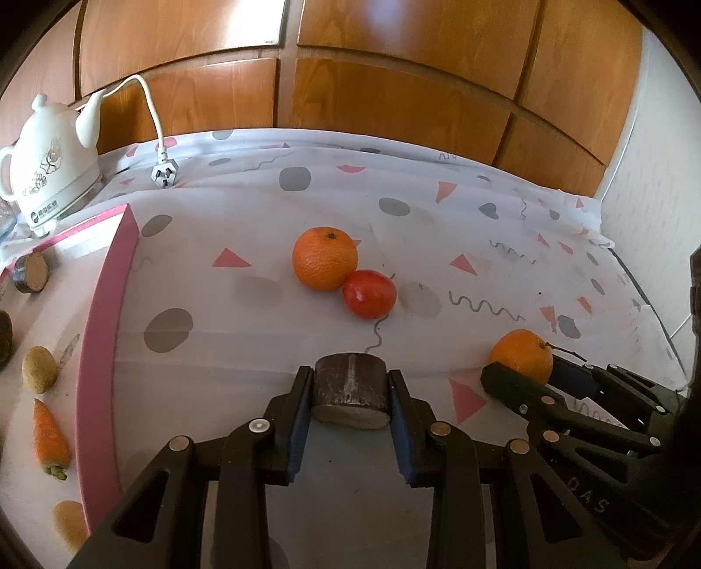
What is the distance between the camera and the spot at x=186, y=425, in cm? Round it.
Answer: 9 centimeters.
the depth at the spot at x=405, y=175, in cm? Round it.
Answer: 26 centimeters.
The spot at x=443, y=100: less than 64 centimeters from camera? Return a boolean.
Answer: True
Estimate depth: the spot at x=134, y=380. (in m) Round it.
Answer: 0.10 meters.
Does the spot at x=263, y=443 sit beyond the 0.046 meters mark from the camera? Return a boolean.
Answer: True
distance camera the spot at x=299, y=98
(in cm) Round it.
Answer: 30 centimeters.
